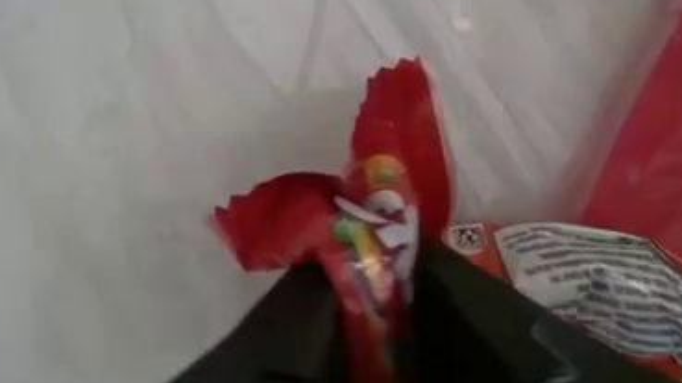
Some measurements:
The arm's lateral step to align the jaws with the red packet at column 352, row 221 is 0.6 cm left.
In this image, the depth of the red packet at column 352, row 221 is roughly 9.1 cm.
